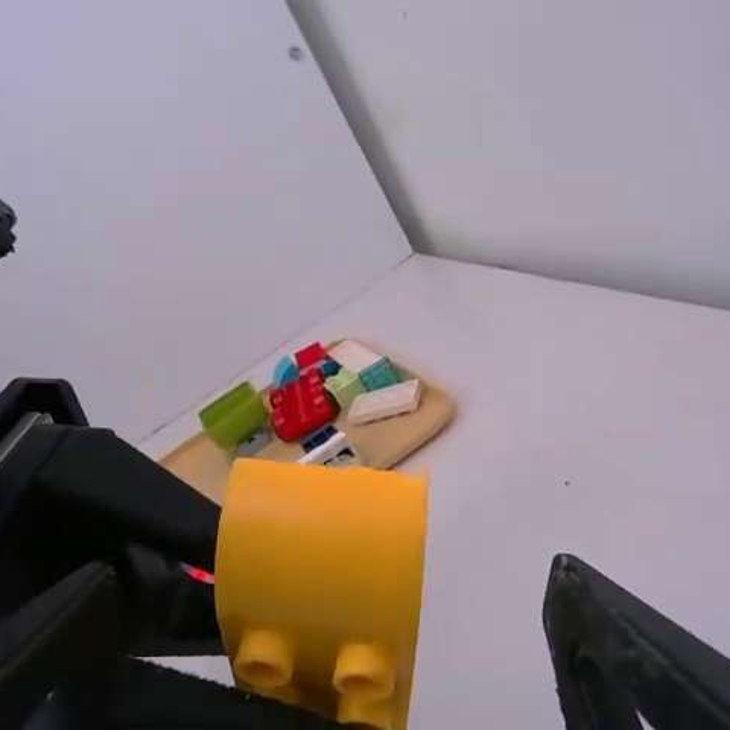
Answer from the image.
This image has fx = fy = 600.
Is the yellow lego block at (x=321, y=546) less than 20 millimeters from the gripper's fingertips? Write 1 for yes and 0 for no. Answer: 1
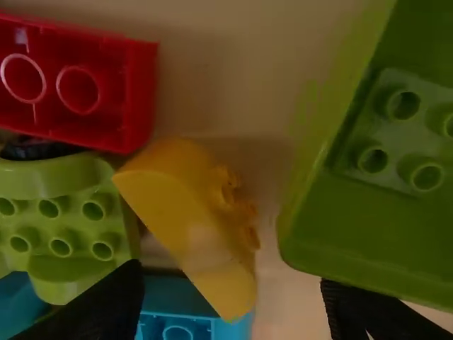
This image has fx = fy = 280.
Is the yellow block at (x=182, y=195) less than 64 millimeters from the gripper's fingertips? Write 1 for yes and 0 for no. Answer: 1
